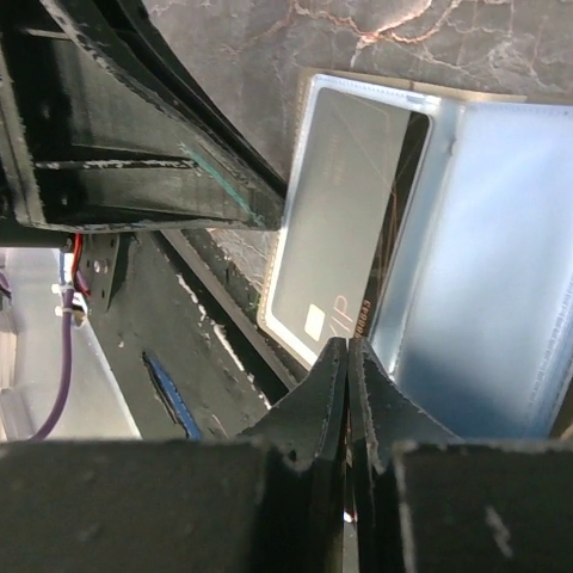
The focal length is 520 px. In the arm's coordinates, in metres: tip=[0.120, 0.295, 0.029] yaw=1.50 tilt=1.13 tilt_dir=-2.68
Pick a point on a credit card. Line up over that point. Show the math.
Credit card: at (332, 227)
Spot straight below the gripper: (397, 342)
Gap right in the picture ≈ -0.018 m
Gap up in the picture ≈ 0.038 m
Picture right, in the arm's axes = (cos(yaw), sin(yaw)) = (cos(1.50), sin(1.50)) = (0.071, 0.997)
Picture up, in the arm's axes = (-sin(yaw), cos(yaw)) = (-0.997, 0.071)
Move = gap right × picture right + gap up × picture up = -0.018 × (0.071, 0.997) + 0.038 × (-0.997, 0.071) = (-0.039, -0.015) m
Target = tip + move = (0.120, 0.295) + (-0.039, -0.015) = (0.081, 0.280) m
Length of the move = √((-0.039)² + (-0.015)²) = 0.042 m
Lined up to begin with (within 0.02 m)? 0.042 ≥ 0.02, so no
